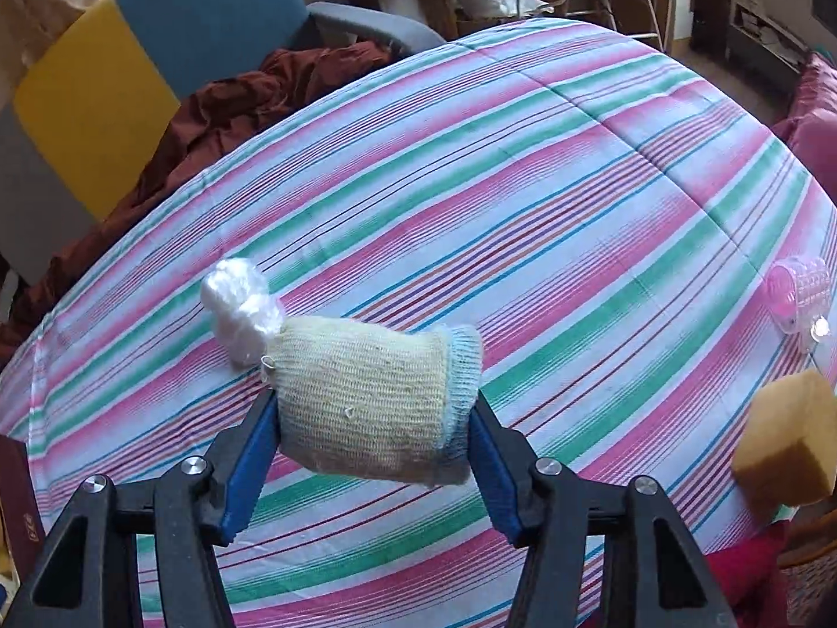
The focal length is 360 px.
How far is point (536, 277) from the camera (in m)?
0.186
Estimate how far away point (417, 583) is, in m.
0.127
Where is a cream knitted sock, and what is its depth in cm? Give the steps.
Position in the image: (372, 401)
Opposite edges: (277, 394), (472, 407)
Span in pixels = sqrt((472 - 277)^2 + (407 - 394)^2) = 195 px
True span: about 6.1 cm
Distance = focal length * true span / span in pixels = 360 * 6.1 / 195 = 11.3 cm
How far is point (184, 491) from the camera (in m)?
0.062
